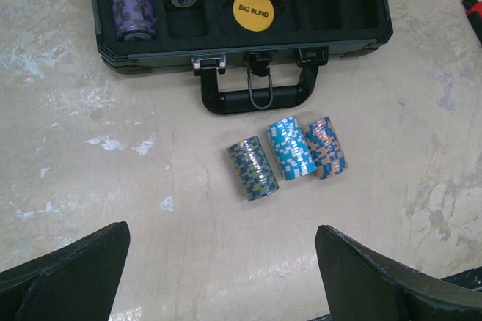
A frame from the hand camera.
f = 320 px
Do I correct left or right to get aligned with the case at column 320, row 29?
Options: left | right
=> right
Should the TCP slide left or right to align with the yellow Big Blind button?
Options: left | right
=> right
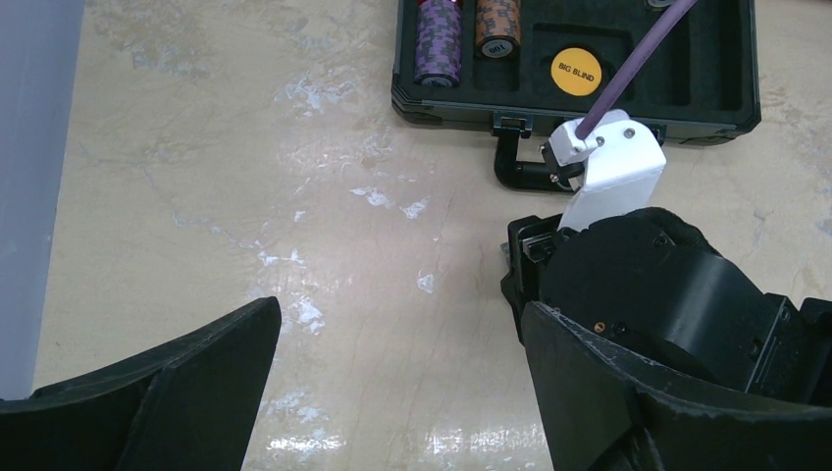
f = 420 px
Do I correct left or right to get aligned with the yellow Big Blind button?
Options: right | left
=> right
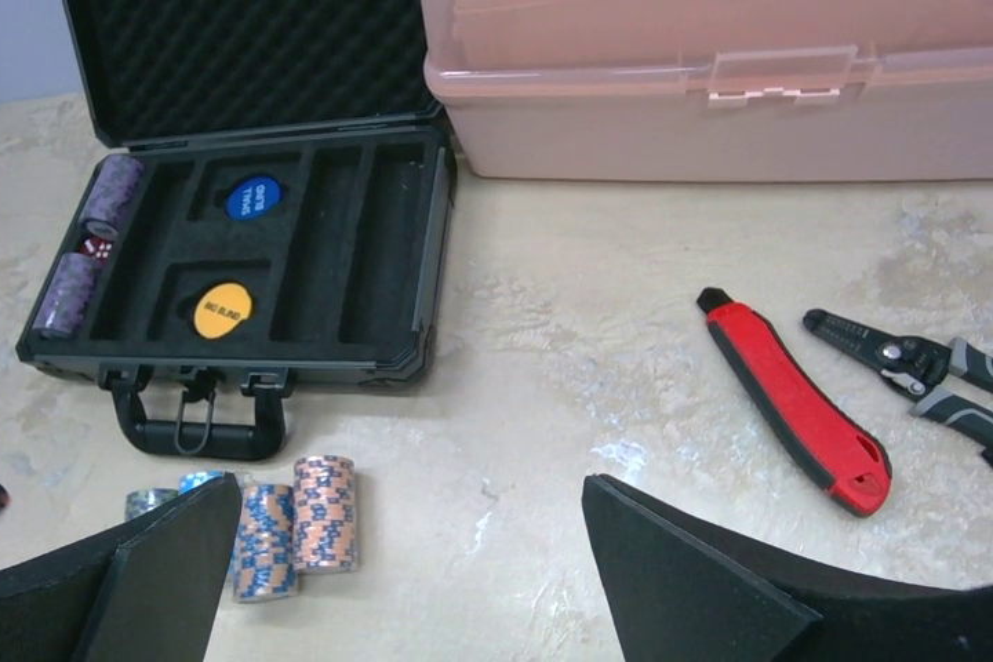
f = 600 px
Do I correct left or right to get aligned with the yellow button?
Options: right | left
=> left
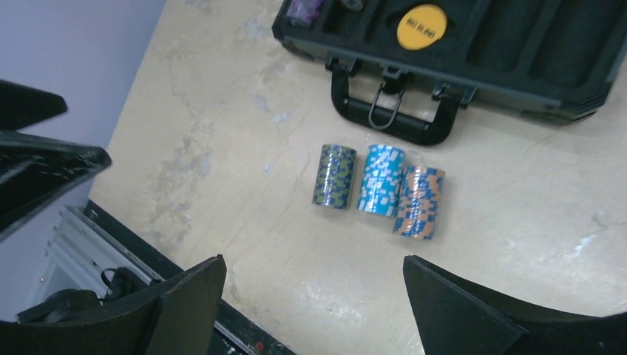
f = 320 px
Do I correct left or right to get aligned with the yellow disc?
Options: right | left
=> right
